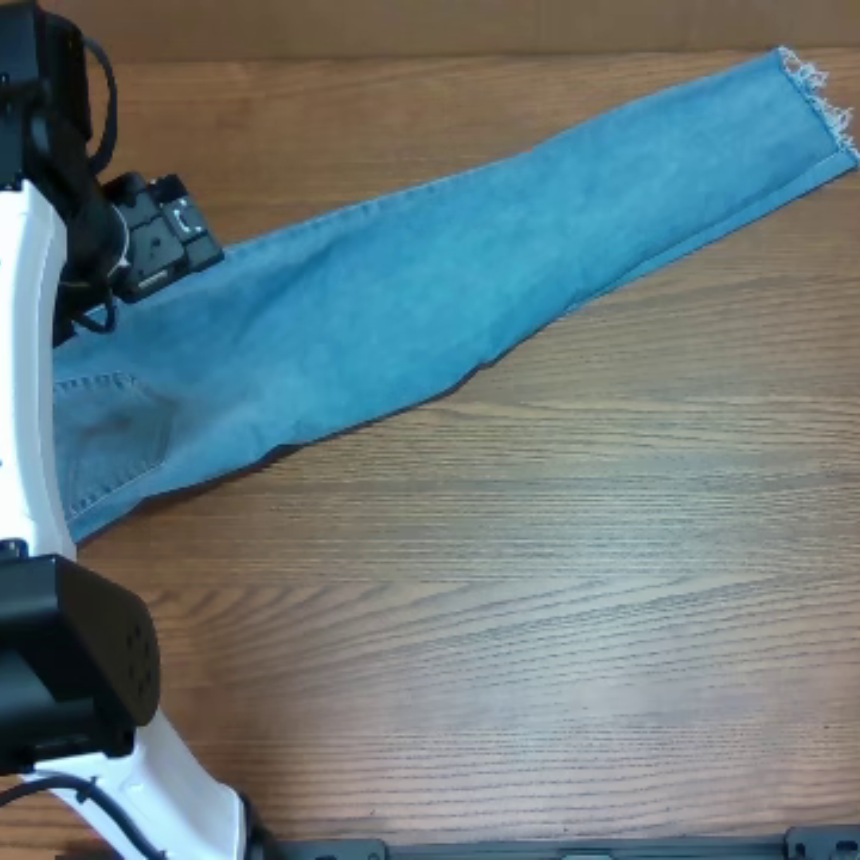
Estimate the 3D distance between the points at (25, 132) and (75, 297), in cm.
19.1
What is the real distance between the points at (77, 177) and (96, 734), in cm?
26.8
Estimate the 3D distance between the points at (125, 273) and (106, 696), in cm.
30.0
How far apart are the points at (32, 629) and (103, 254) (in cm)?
27.4
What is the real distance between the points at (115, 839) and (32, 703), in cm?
15.8
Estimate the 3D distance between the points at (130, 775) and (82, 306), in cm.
29.0
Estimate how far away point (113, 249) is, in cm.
63.9
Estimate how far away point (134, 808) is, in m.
0.568
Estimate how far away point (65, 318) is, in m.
0.669
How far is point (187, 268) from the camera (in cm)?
69.9
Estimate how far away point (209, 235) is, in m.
0.706
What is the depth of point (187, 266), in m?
0.696
